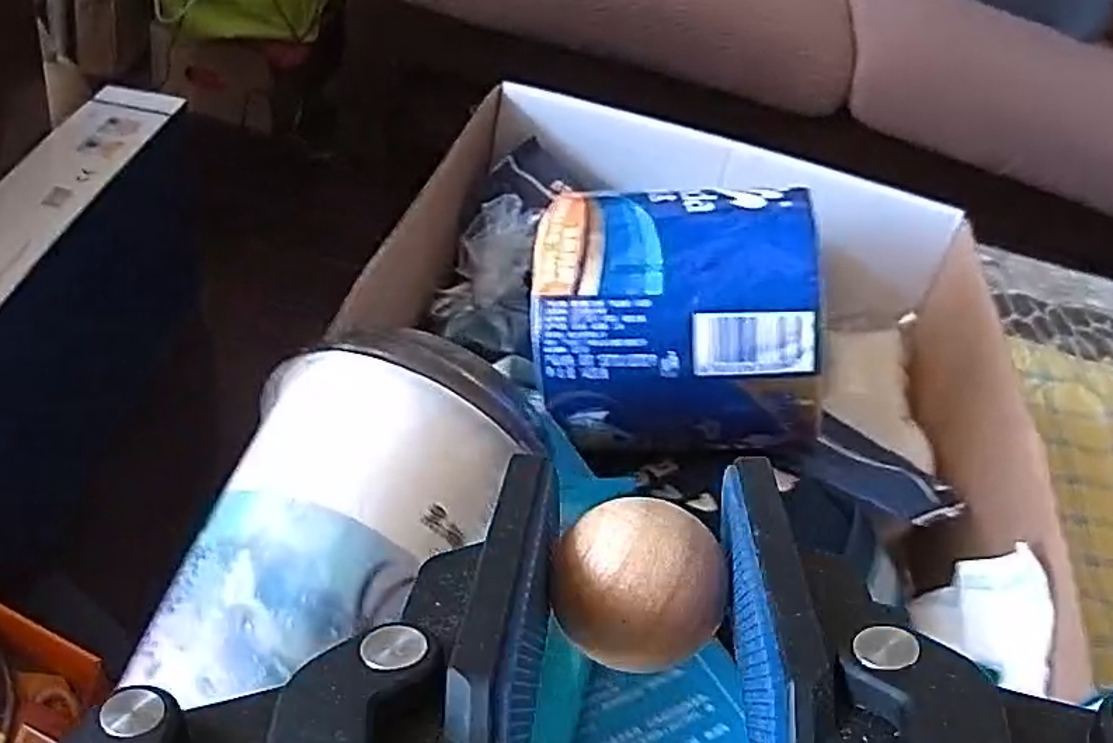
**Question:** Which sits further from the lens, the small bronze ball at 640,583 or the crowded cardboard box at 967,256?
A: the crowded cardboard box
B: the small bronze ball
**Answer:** A: the crowded cardboard box

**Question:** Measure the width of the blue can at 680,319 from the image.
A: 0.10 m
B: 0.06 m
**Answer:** A: 0.10 m

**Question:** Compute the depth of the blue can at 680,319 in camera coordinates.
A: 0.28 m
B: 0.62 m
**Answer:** A: 0.28 m

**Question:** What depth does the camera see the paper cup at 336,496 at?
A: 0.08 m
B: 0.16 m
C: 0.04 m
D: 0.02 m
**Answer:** B: 0.16 m

